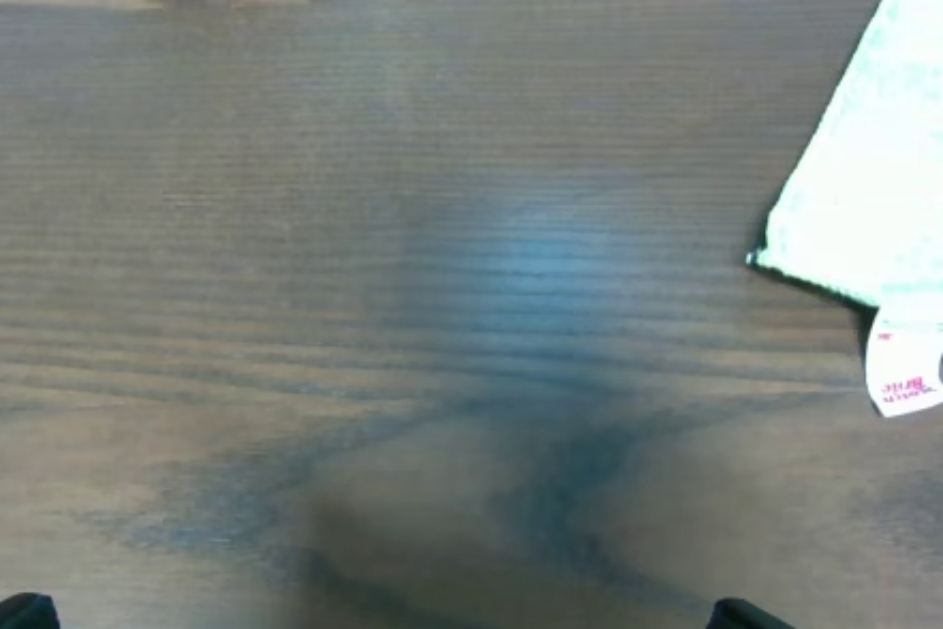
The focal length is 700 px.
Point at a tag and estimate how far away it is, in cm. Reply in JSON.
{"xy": [916, 324], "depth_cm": 21.5}
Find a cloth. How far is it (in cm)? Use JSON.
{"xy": [911, 215], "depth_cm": 23.1}
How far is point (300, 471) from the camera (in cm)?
20.7
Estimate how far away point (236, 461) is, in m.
0.21
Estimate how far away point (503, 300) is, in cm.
22.6
